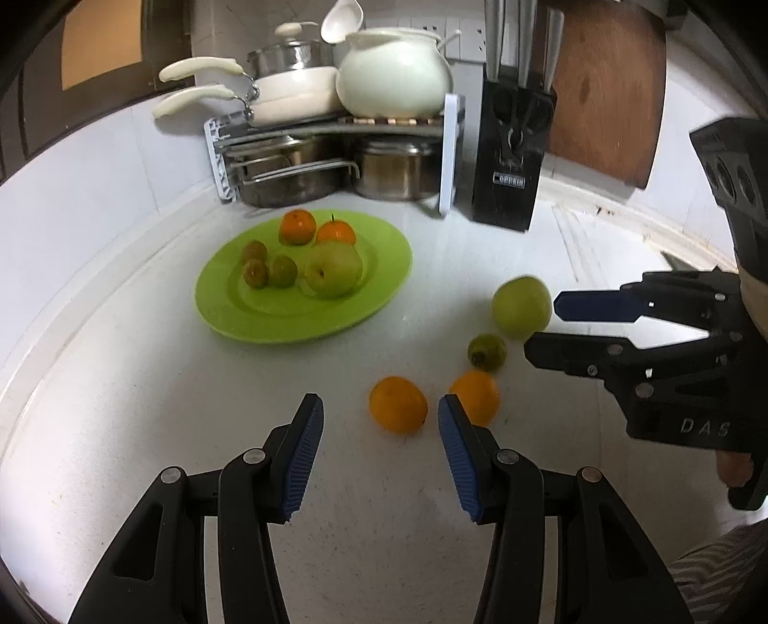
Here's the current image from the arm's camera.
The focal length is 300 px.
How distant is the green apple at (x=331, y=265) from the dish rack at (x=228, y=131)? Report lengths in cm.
40.2
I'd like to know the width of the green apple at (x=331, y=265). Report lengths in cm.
4.8
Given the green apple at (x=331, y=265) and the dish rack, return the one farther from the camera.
dish rack
